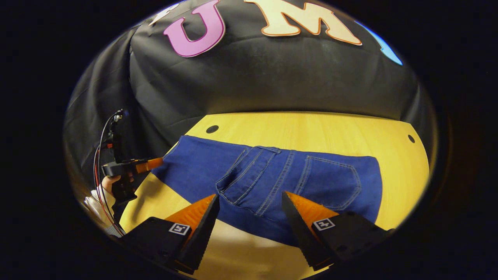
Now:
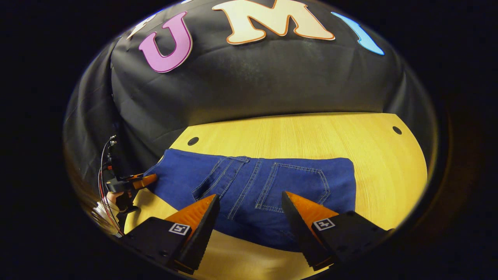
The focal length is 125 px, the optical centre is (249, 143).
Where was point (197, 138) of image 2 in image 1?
[216, 127]
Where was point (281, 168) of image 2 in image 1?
[315, 161]
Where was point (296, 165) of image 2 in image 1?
[329, 159]
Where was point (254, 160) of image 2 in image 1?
[286, 152]
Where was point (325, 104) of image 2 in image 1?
[350, 105]
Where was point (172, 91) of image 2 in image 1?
[195, 76]
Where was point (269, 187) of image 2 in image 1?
[304, 180]
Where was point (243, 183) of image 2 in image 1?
[275, 175]
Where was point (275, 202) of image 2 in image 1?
[311, 196]
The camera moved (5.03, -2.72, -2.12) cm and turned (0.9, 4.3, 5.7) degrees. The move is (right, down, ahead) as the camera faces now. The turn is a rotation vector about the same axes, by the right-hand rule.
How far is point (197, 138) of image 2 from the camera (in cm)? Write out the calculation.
Match in image 1: (216, 127)
Lens distortion: small
With the camera's turn undone = (216, 127) rotated by (-0.9, -4.3, -5.7) degrees = (204, 133)
Parallax in x = 204 − 197 = 7 px, too small to triangulate
Estimated depth ≈ 49.7 cm
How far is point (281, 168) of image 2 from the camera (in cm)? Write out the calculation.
Match in image 1: (315, 161)
Lens distortion: too large to triangulate
Estimated depth ≈ 24.8 cm
